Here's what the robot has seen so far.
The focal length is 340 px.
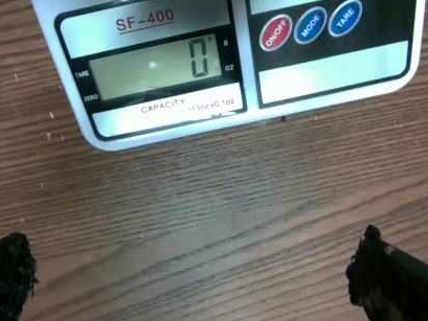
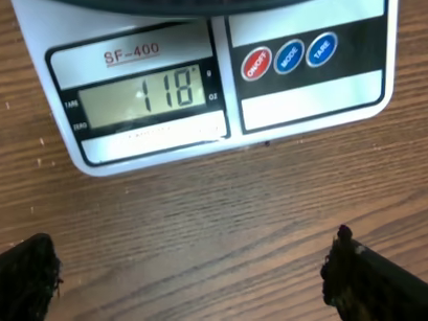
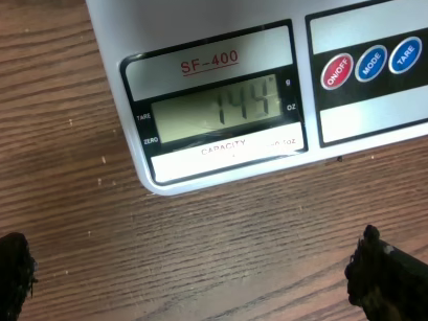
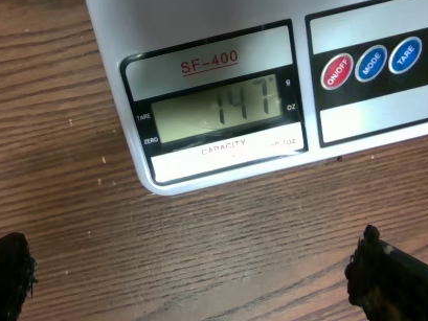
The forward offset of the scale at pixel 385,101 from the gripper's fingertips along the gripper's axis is six centimetres.
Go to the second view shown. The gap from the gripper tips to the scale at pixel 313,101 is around nine centimetres.
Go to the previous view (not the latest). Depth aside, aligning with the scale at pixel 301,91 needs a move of four centimetres right and three centimetres up.
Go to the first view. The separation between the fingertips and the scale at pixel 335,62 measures ten centimetres.
